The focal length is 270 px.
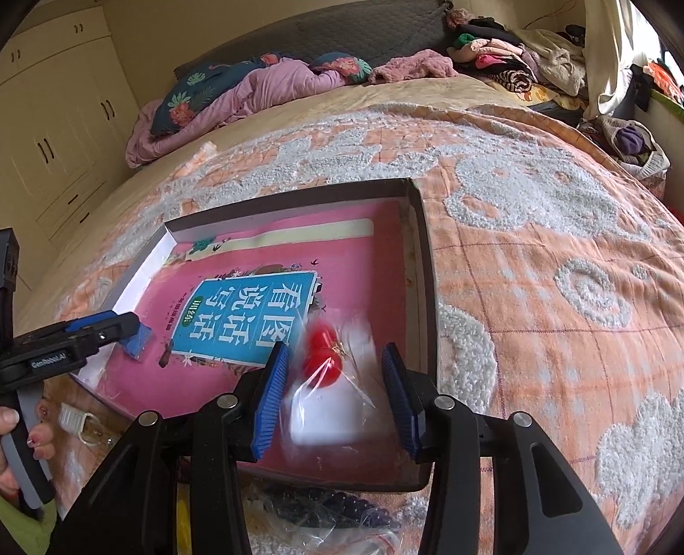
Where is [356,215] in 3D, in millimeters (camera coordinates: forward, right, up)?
(251, 14, 58)

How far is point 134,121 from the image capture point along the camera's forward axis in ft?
5.854

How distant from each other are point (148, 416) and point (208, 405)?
21 mm

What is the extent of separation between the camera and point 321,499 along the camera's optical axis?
0.091 meters

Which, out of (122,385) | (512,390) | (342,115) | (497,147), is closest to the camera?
(512,390)

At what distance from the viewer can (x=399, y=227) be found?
23.3 centimetres

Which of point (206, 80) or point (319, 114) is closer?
point (319, 114)

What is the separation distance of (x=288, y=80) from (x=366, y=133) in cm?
99.5

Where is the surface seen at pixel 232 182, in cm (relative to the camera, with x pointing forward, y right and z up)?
(40.3, -17.7, 15.7)

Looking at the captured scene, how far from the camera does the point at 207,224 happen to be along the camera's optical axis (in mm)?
290

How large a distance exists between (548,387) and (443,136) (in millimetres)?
411

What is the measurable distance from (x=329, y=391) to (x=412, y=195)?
0.554 feet

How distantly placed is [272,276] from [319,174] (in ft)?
0.635

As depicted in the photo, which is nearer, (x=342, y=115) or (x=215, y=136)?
(x=342, y=115)

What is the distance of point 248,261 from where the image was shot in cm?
24.9

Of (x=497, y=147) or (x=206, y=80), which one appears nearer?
(x=497, y=147)

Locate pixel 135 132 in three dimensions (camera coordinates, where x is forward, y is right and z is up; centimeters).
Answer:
(114.8, -127.0, 91.5)

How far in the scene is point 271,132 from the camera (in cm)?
64.2

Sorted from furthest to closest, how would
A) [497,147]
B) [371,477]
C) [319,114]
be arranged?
1. [319,114]
2. [497,147]
3. [371,477]

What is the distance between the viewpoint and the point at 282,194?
0.842 feet

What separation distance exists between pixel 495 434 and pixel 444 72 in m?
1.384

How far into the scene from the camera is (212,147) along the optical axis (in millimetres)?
648

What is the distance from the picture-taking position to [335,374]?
0.128 meters
